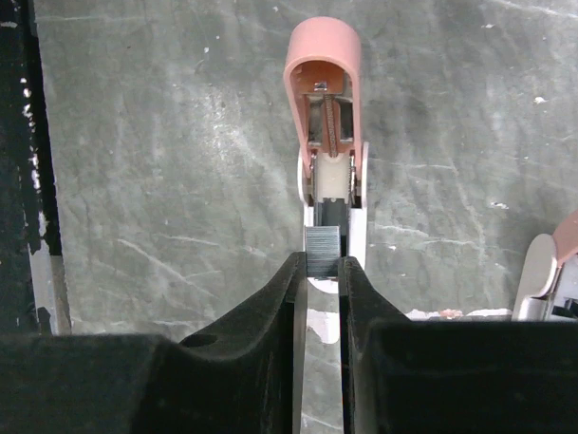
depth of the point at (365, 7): 17 cm
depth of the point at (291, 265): 13 cm
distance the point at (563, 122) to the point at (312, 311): 14 cm
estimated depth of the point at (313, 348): 19 cm
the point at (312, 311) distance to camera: 19 cm
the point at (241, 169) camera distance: 19 cm
